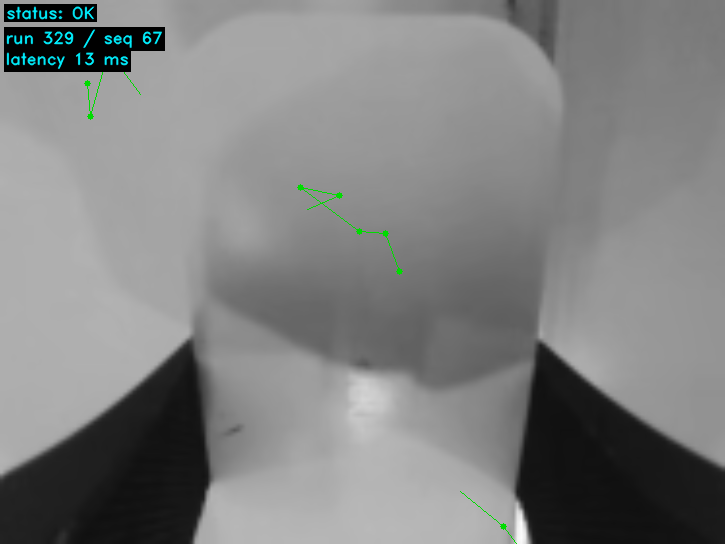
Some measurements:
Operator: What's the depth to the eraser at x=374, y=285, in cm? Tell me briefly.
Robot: The eraser at x=374, y=285 lies at roughly 10.0 cm from the camera.
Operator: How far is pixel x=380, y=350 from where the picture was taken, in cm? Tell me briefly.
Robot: Looking through the camera, pixel x=380, y=350 is about 10.3 cm away.
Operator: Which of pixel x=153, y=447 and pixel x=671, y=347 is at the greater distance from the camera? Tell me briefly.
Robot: Checking pixel x=153, y=447 against pixel x=671, y=347, the farther from the camera turns out to be pixel x=671, y=347.
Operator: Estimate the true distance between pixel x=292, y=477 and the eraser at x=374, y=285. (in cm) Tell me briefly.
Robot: The straight-line distance between pixel x=292, y=477 and the eraser at x=374, y=285 is 4.4 cm.
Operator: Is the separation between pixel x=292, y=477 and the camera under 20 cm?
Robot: yep
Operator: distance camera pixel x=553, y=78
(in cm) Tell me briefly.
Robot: The distance from the camera to pixel x=553, y=78 is 17.8 cm.
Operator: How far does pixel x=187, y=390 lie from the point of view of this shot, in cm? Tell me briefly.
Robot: The estimated depth of pixel x=187, y=390 from the camera is 9.4 cm.
